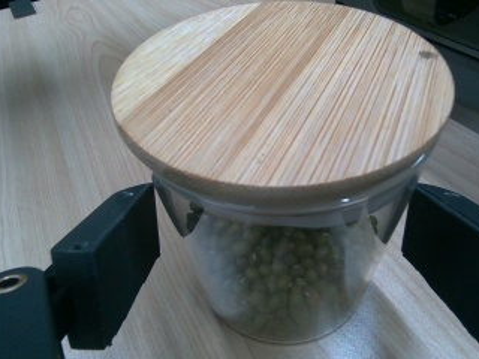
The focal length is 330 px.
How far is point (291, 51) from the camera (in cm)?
7.6
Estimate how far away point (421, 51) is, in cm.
7.4
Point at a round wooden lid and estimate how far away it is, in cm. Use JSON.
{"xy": [282, 99], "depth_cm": 6.4}
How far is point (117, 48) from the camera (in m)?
0.27
